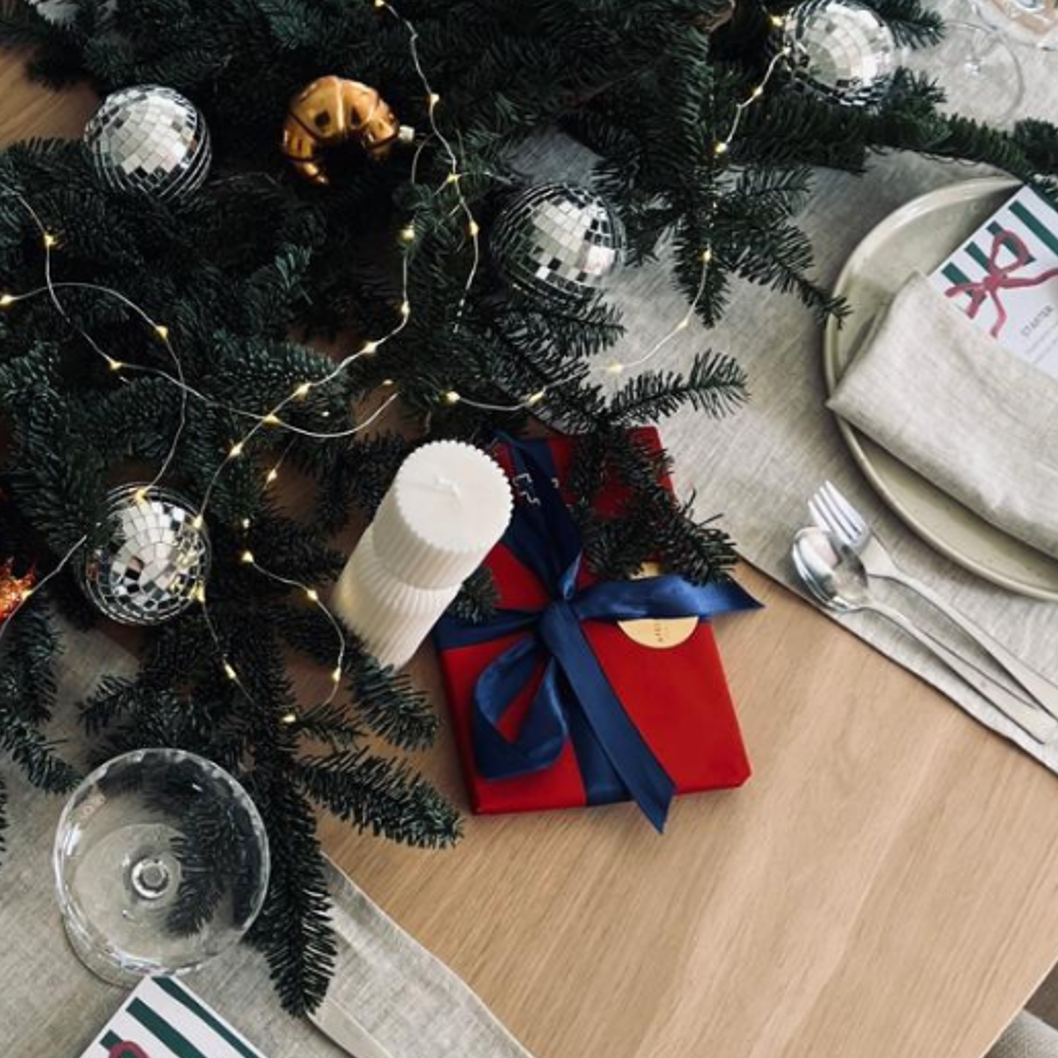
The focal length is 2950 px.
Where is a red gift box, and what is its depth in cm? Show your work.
Pixel: (577, 710)
Opposite edges: (503, 458), (657, 825)
Size in pixels = sqrt((657 - 503)^2 + (825 - 458)^2) = 398 px
True size: about 21.6 cm
Depth = focal length * true size / size in pixels = 2950 * 21.6 / 398 = 160.1 cm
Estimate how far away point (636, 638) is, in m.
1.623
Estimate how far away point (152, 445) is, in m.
1.599
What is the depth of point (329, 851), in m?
1.562
